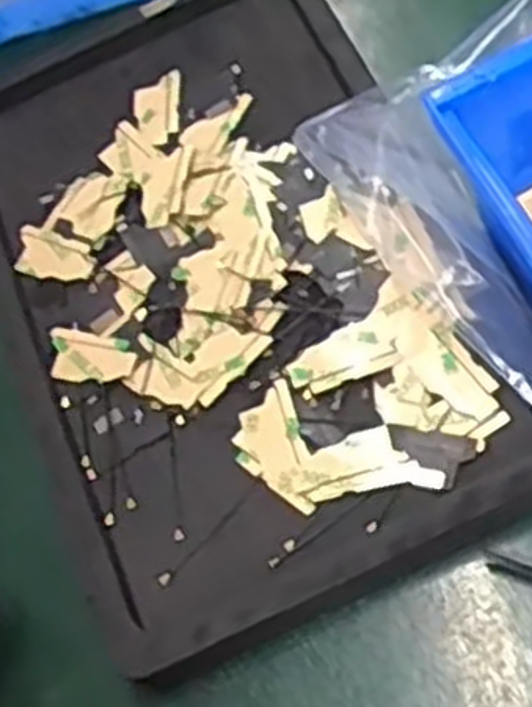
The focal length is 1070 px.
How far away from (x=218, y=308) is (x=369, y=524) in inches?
3.77

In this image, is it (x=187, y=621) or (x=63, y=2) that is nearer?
(x=187, y=621)

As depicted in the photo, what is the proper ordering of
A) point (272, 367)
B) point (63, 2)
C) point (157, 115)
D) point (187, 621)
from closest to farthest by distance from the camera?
point (187, 621) < point (272, 367) < point (157, 115) < point (63, 2)

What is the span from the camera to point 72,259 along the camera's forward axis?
1.343 ft

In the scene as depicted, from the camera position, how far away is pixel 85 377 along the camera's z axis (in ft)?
1.26

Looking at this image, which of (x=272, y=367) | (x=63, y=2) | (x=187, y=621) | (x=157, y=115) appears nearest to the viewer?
(x=187, y=621)

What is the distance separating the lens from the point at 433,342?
347mm

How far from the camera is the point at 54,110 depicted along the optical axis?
1.509ft

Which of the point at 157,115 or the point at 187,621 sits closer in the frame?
the point at 187,621

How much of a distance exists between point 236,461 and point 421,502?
65 millimetres

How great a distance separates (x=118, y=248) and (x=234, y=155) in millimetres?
56

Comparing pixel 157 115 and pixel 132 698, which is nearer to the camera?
pixel 132 698

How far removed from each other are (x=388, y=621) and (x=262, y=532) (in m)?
0.05

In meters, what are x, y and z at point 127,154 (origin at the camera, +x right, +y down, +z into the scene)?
(-0.054, -0.078, 0.429)

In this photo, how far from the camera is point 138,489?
35.7 centimetres

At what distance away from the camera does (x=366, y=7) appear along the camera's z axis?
0.45m

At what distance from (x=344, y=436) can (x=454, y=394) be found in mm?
38

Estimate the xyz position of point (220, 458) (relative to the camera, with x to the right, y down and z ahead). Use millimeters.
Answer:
(-15, 35, 355)

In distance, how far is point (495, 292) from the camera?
340 millimetres

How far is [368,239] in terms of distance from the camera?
36.9cm

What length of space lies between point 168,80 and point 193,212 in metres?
0.08

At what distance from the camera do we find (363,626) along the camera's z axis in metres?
0.33

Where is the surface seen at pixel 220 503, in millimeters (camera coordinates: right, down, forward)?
(-14, 49, 346)
